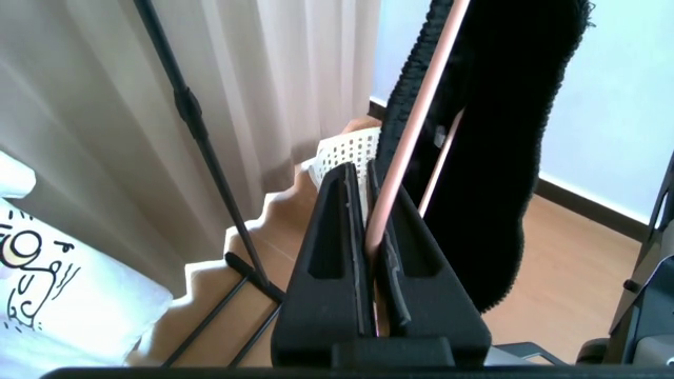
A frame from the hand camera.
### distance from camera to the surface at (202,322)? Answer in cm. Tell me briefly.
Roughly 111.9 centimeters.

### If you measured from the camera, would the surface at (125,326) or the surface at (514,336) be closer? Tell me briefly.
The surface at (125,326), by the look of it.

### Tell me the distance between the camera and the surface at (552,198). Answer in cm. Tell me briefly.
The depth is 137.1 centimeters.

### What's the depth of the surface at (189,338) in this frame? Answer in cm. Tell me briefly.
It's roughly 109.0 centimeters from the lens.

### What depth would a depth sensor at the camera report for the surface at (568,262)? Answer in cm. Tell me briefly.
The surface at (568,262) sits about 121.8 centimeters away.

